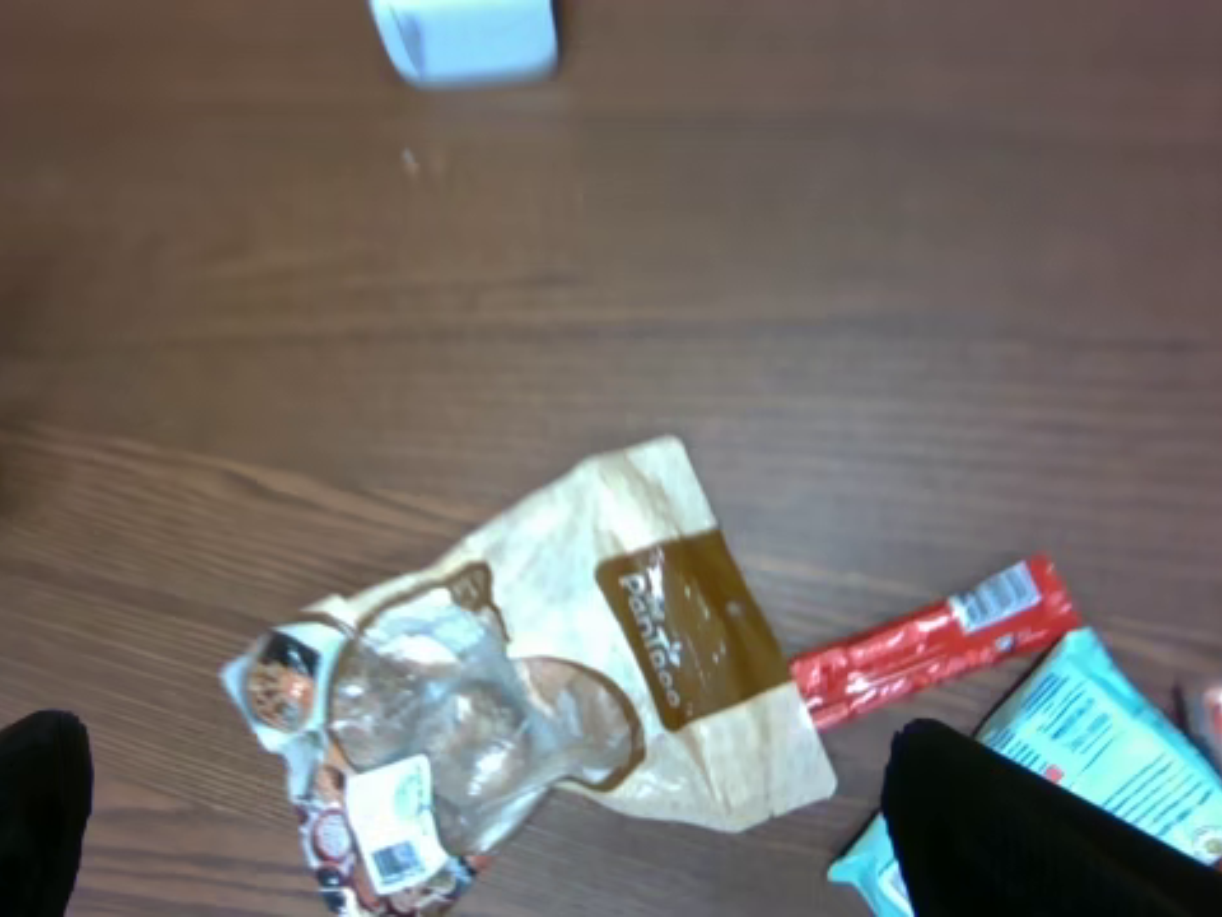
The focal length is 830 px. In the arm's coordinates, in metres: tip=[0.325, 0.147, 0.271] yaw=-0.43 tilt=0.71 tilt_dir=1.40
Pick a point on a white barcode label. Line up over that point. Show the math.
White barcode label: at (1006, 594)
Where the gripper would land: (627, 695)
Error right in the image ≈ 0.147 m
Error up in the image ≈ 0.039 m
Image right, in the arm's axes = (cos(yaw), sin(yaw)) = (cos(-0.43), sin(-0.43)) = (0.909, -0.417)
Image up, in the arm's axes = (-sin(yaw), cos(yaw)) = (0.417, 0.909)
Move = error right * image right + error up * image up = 0.147 * (0.909, -0.417) + 0.039 * (0.417, 0.909) = (0.150, -0.026) m
Goal = tip + move = (0.325, 0.147) + (0.150, -0.026) = (0.475, 0.121) m
Distance to move = sqrt(0.150^2 + (-0.026)^2) = 0.152 m
Lined up already (within 0.02 m)? 0.152 >= 0.02, so no
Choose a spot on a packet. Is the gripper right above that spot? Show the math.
Packet: at (566, 661)
Where the gripper would land: (627, 695)
Error right in the image ≈ -0.025 m
Error up in the image ≈ 0.013 m
Image right, in the arm's axes = (cos(yaw), sin(yaw)) = (cos(-0.43), sin(-0.43)) = (0.909, -0.417)
Image up, in the arm's axes = (-sin(yaw), cos(yaw)) = (0.417, 0.909)
Move = error right * image right + error up * image up = -0.025 * (0.909, -0.417) + 0.013 * (0.417, 0.909) = (-0.017, 0.022) m
Goal = tip + move = (0.325, 0.147) + (-0.017, 0.022) = (0.308, 0.169) m
Distance to move = sqrt((-0.017)^2 + 0.022^2) = 0.028 m
Lined up (within 0.02 m)? 0.028 >= 0.02, so no
